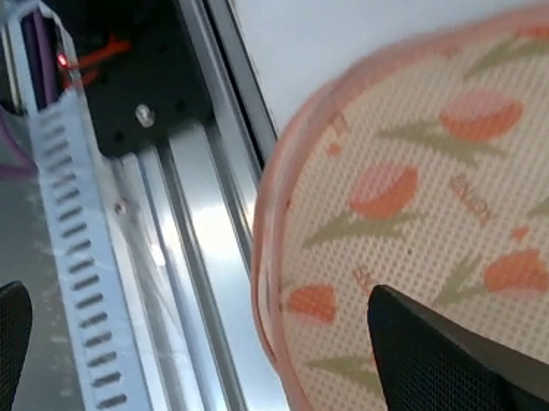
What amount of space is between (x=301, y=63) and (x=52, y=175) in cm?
16.0

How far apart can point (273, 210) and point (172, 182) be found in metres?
0.087

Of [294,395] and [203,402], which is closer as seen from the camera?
[294,395]

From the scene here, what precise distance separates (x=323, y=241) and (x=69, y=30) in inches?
7.76

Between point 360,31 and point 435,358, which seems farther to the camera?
point 360,31

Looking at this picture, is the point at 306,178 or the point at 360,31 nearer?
the point at 306,178

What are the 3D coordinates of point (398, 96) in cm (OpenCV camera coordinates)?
(5.0, -4.5, 24.7)

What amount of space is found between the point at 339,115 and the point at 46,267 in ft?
0.623

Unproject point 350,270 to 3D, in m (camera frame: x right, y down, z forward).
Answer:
(0.031, 0.027, 0.242)

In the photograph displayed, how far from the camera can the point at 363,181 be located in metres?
0.244

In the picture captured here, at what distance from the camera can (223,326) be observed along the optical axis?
28.2 cm

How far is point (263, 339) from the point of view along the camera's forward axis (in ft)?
0.802

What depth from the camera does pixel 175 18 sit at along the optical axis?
0.328 m

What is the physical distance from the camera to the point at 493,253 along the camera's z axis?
0.758 feet

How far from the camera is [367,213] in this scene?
0.243 m

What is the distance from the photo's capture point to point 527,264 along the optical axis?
0.741 feet

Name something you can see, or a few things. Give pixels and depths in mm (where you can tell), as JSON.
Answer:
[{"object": "slotted cable duct", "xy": [88, 306]}, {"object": "rail", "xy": [201, 322], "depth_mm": 286}]

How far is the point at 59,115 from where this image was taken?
1.134ft
